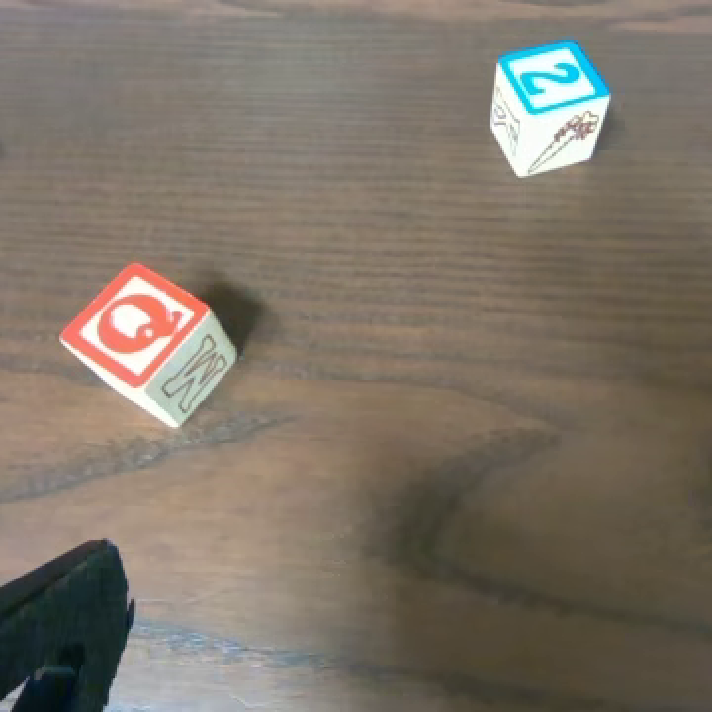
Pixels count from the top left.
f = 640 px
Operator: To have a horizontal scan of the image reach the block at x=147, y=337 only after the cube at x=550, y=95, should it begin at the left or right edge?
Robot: Right
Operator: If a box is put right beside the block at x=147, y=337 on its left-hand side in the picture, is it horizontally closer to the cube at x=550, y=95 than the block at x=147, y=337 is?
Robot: No
